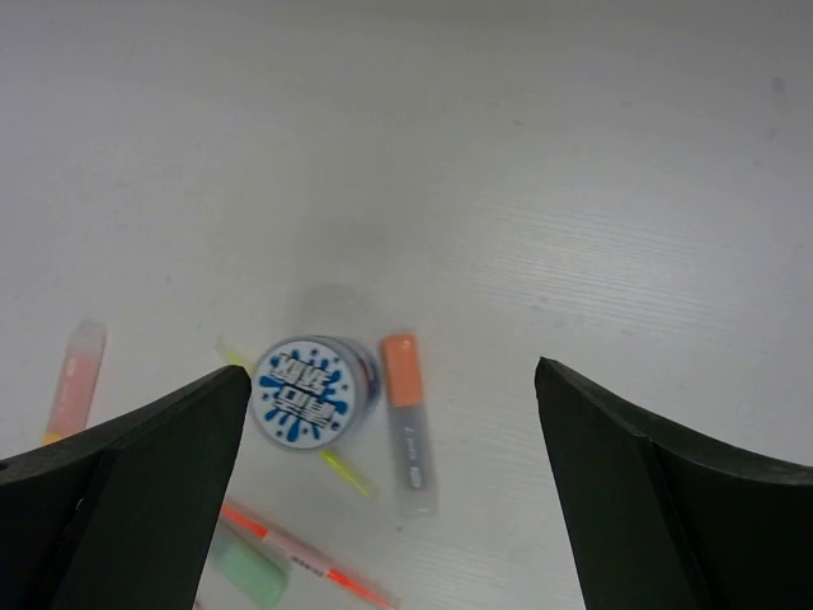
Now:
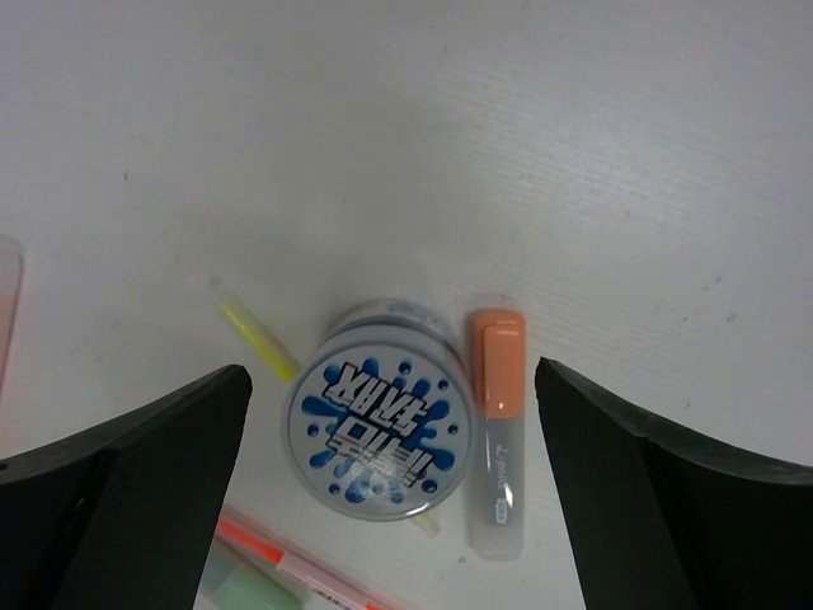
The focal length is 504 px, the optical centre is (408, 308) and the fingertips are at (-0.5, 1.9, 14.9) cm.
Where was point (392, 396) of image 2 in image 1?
[309, 371]
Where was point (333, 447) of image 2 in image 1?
[277, 406]
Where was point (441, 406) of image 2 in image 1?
[337, 373]
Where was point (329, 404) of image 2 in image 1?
[274, 380]
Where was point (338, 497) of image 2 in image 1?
[282, 439]
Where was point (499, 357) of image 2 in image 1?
[398, 362]
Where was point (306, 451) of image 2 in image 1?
[262, 411]
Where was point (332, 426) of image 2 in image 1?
[275, 393]
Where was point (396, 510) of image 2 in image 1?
[317, 444]
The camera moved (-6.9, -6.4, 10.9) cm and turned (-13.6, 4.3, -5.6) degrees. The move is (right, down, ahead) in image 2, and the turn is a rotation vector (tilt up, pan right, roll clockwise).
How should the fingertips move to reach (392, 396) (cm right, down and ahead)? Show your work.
Match in image 1: (309, 371)
Lens distortion: small
Without the rotation = (309, 371) rotated by (13.6, -4.3, 5.6) degrees = (269, 239)
Parallax in y = 239 - 396 = -157 px
Pixels from centre = 239 - 308 = -69 px
Depth = (focal length * move down - pixels from centre * move ahead) / parallax = (504 * (-6.4) - (-69) * 10.9) / (-157) = (-3225.6 - (-752.1)) / (-157) = -2473.5 / (-157) = 15.8 cm
Right of the camera = (x - centre x) * depth / focal length = (392 - 408) * 15.8 / 504 = -0.5 cm
Down from the camera = (y - centre y) * depth / focal length = (396 - 308) * 15.8 / 504 = 2.8 cm
Offset = (right, down, depth) - fingertips = (-0.5, 2.8, 15.8) - (-0.5, 1.9, 14.9) = (0.0, 0.9, 0.9) cm
Is that point where the fingertips would close? maybe
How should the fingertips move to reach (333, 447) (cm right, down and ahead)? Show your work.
Match in image 1: (277, 406)
Lens distortion: small
Without the rotation = (277, 406) rotated by (13.6, -4.3, 5.6) degrees = (235, 271)
Parallax in y = 271 - 447 = -176 px
Pixels from centre = 271 - 308 = -37 px
Depth = (focal length * move down - pixels from centre * move ahead) / parallax = (504 * (-6.4) - (-37) * 10.9) / (-176) = (-3225.6 - (-403.3)) / (-176) = -2822.3 / (-176) = 16.0 cm
Right of the camera = (x - centre x) * depth / focal length = (333 - 408) * 16.0 / 504 = -2.4 cm
Down from the camera = (y - centre y) * depth / focal length = (447 - 308) * 16.0 / 504 = 4.4 cm
Offset = (right, down, depth) - fingertips = (-2.4, 4.4, 16.0) - (-0.5, 1.9, 14.9) = (-1.9, 2.5, 1.1) cm
Is that point where the fingertips would close? no
